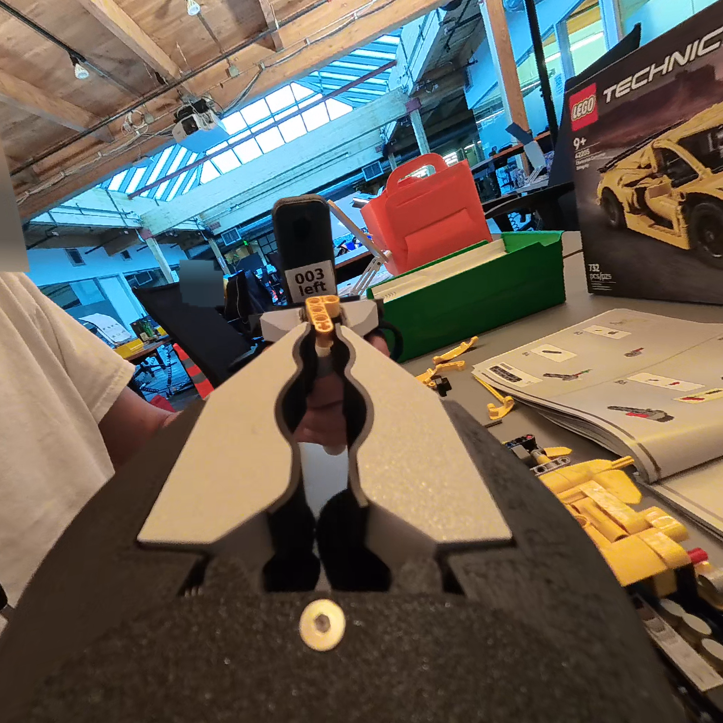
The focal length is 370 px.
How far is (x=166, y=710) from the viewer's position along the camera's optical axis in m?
0.04

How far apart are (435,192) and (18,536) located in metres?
1.10

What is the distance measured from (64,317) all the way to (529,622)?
47.8 centimetres

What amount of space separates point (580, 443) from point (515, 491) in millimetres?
274

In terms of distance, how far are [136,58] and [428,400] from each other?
554.2 centimetres

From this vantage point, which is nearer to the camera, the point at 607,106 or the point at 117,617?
the point at 117,617

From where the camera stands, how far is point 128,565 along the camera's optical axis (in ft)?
0.18

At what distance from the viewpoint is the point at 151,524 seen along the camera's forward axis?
0.205ft

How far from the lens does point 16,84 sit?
10.706 feet

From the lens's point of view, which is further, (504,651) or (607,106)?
(607,106)

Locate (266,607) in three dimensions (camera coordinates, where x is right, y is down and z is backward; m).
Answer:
(-0.013, 0.034, -0.050)

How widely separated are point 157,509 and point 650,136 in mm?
550

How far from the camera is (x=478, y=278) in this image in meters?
0.56

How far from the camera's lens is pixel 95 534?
60 mm

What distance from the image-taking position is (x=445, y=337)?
0.59 meters

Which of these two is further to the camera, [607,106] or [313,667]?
[607,106]

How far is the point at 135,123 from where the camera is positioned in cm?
441.2

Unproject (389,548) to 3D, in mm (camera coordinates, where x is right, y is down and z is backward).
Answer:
(5, 35, -70)

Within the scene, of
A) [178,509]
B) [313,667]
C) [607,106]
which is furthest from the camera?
[607,106]

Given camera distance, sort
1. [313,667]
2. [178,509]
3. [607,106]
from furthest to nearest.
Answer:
[607,106], [178,509], [313,667]

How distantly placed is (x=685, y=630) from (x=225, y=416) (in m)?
0.18

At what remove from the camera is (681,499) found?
0.23 meters

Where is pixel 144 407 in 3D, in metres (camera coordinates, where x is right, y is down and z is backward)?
(-0.274, 0.058, -0.444)
